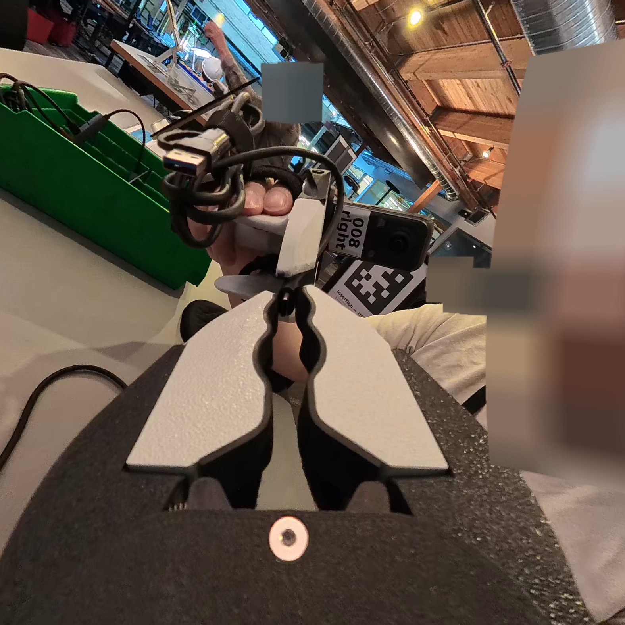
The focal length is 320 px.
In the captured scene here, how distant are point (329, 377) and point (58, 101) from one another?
0.611 metres

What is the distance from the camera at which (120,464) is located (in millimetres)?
61

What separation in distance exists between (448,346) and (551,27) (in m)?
2.897

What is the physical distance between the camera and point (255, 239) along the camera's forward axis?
21.5 centimetres

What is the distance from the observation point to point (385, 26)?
4.996 meters

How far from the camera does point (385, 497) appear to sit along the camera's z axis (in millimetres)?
59

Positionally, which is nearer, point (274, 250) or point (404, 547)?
point (404, 547)

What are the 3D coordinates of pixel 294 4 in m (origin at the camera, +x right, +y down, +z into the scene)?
(-0.285, -4.670, 4.892)

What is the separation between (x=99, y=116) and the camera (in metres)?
0.466

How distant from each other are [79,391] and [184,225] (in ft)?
0.692

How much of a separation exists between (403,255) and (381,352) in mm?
184

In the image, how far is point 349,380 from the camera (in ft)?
0.276

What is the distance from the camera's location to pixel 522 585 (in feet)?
0.164

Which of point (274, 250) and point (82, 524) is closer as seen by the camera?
point (82, 524)

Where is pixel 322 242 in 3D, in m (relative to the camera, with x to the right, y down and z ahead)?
(0.006, -0.041, 0.189)

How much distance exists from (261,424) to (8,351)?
0.287m

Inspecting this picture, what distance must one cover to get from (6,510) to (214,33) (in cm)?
324.5

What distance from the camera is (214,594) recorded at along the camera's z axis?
1.67 inches

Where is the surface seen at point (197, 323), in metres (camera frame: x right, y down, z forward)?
(-0.156, 0.015, 0.426)

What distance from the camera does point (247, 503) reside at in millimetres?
301
